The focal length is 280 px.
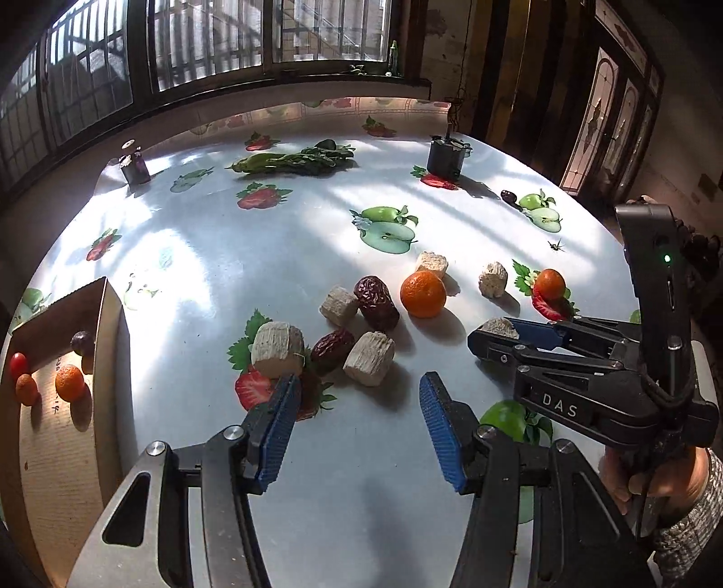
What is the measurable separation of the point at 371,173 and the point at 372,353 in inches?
12.53

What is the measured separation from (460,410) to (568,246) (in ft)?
1.176

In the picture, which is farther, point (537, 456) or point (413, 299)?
point (413, 299)

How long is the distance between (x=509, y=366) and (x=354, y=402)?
10.1cm

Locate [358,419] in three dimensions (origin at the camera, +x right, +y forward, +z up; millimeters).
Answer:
(-1, 165, -72)

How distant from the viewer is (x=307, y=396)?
173mm

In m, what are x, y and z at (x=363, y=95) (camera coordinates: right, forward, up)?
(0.013, 1.014, 0.960)

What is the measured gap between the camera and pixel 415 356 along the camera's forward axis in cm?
19.6

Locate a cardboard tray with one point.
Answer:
(53,451)

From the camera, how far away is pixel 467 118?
117.6cm

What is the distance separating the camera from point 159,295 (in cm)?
22.0

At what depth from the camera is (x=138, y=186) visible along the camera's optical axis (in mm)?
398

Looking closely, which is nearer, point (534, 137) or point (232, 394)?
point (232, 394)

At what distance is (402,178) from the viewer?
38.9 cm

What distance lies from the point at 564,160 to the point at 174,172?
9.005ft

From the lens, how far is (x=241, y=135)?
1.628 feet

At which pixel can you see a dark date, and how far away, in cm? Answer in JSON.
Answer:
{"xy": [332, 346], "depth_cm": 17.6}

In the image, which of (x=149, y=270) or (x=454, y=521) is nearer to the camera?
(x=454, y=521)

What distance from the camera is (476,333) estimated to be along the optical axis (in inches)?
7.10
